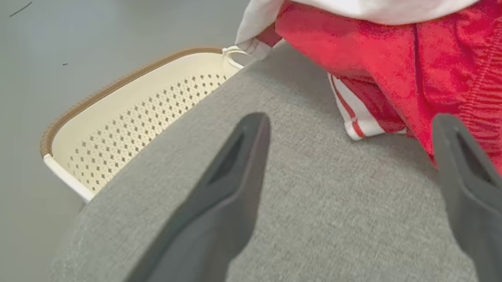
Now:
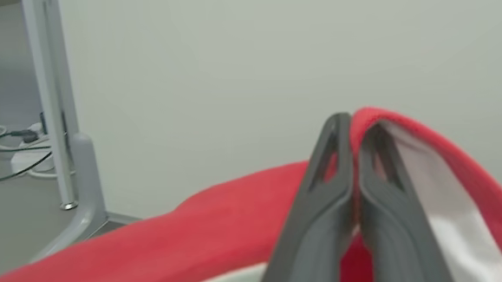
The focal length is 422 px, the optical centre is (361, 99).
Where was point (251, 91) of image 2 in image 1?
out of view
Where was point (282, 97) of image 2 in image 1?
out of view
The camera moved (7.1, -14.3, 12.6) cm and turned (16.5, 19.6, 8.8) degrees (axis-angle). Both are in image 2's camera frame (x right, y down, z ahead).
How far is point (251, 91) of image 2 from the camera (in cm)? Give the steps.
Same point in image 1: out of view, so can't triangulate
Depth by eye ≈ 65.0 cm
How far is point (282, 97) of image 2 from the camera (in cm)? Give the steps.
Same point in image 1: out of view, so can't triangulate
Depth by eye ≈ 64.4 cm
